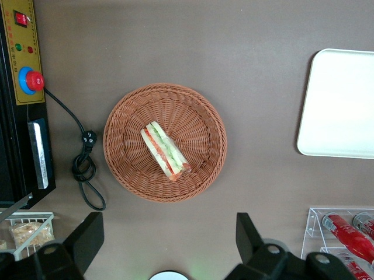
To center the gripper on the round reddish-brown wicker basket near (125, 169), go left or right?

left

would 64 cm of forward travel leave the gripper short of the sandwich near (165, 150)

No

Ignoring left-right and up-down, how far ahead of the fingers along the approach axis is the round reddish-brown wicker basket near (125, 169) in centimeters? Number only.

40.8

